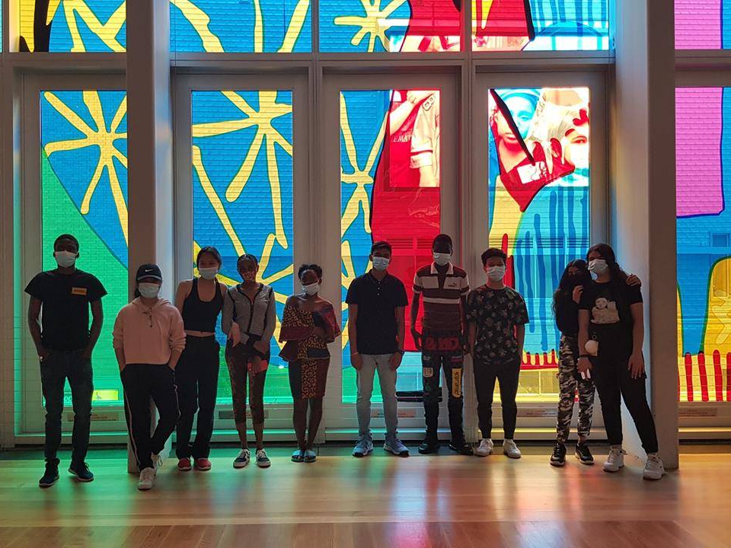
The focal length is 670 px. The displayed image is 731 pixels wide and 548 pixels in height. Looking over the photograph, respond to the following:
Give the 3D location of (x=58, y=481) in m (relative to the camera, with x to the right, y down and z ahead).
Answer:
(-2.02, 1.36, 4.31)

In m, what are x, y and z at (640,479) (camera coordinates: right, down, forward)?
(1.77, 1.33, 4.41)

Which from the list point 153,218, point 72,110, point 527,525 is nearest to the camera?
point 527,525

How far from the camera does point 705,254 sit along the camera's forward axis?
18.8 feet

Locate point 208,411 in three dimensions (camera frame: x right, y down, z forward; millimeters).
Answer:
(-1095, 956, 4617)

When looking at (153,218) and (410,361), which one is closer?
(153,218)

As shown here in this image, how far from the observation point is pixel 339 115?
18.5ft

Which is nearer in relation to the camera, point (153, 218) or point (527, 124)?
point (153, 218)

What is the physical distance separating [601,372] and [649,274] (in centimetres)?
78

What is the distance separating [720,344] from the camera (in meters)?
5.71

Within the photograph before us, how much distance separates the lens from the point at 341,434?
5.47m

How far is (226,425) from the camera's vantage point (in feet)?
18.0

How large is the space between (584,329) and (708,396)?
6.05 ft

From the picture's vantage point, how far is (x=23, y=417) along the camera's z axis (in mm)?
5394

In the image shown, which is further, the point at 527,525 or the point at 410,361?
the point at 410,361

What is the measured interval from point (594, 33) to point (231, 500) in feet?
15.2

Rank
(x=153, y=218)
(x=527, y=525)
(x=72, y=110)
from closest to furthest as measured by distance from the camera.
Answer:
1. (x=527, y=525)
2. (x=153, y=218)
3. (x=72, y=110)

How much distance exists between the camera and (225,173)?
18.3 feet

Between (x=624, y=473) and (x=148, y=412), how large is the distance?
317cm

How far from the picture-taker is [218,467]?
15.3 ft

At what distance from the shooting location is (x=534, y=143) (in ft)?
18.7

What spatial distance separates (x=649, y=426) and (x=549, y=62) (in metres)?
2.99

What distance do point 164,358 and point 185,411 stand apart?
531 mm
